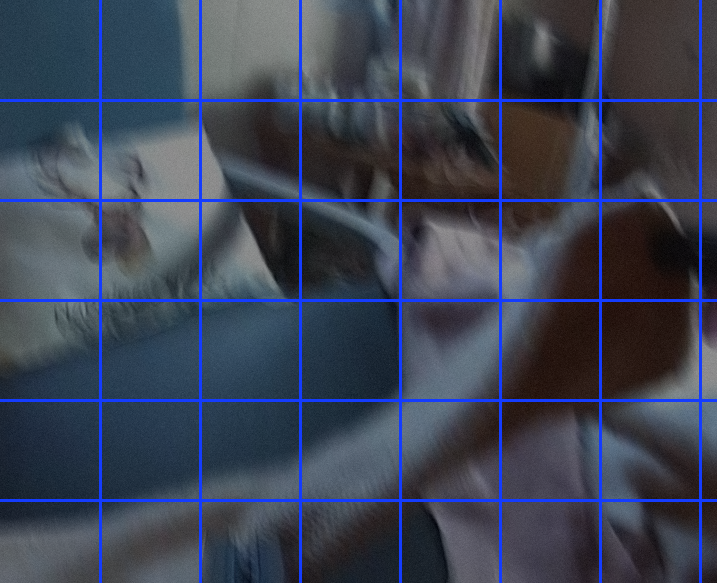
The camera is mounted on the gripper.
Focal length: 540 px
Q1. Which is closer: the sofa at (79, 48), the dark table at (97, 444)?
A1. It's the dark table.

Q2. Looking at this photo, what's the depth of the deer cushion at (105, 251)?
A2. 26.0 in from the camera.

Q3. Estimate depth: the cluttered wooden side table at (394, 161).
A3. That's 45.7 in.

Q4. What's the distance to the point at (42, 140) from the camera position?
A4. Depth: 28.2 in.

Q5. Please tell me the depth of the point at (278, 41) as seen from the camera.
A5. I'd estimate 53.6 in.

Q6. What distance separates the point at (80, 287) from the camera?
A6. The point at (80, 287) sits about 24.6 in away.

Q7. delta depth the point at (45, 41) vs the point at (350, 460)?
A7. Around 21.7 in, I think.

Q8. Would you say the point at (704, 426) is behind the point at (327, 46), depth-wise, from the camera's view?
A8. No

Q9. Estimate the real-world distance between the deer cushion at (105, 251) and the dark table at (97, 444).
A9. 18.2 in

